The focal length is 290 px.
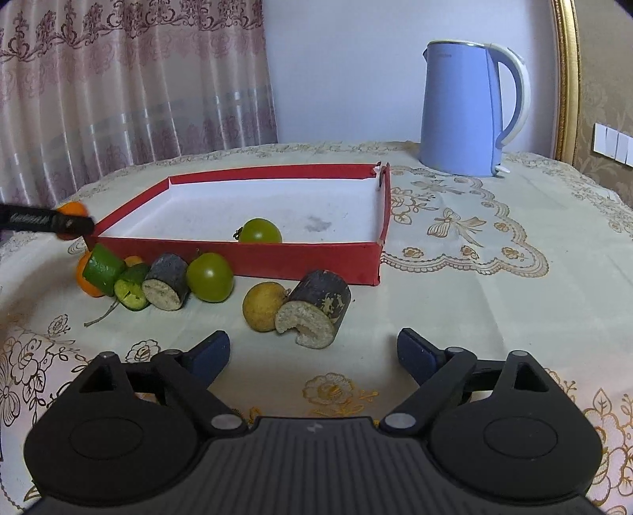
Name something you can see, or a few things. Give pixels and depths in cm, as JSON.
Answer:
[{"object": "pale blue electric kettle", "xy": [463, 109], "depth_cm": 38.2}, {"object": "green tomato", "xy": [210, 277], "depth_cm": 19.6}, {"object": "small yellow round fruit", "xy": [263, 305], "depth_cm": 17.1}]

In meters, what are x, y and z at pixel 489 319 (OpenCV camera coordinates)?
(0.118, 0.037, 0.170)

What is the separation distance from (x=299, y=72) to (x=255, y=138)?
40.6 centimetres

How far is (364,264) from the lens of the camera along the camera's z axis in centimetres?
20.3

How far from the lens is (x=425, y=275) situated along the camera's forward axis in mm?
217

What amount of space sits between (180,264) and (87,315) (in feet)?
0.350

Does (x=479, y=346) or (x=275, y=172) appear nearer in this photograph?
(x=479, y=346)

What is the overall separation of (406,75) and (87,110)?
1.186 meters

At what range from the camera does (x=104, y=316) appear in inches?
7.79

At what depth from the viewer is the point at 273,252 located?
0.209m

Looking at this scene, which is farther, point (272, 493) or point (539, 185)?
point (539, 185)

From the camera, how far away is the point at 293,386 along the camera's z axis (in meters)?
0.146

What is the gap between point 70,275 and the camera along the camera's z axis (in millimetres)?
259

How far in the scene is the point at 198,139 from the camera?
3.554 feet

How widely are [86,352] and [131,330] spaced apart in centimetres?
4.2

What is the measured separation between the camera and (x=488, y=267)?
0.218 m

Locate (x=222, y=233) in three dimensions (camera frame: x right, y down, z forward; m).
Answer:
(-0.096, -0.032, 0.301)

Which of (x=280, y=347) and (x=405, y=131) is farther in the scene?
(x=405, y=131)
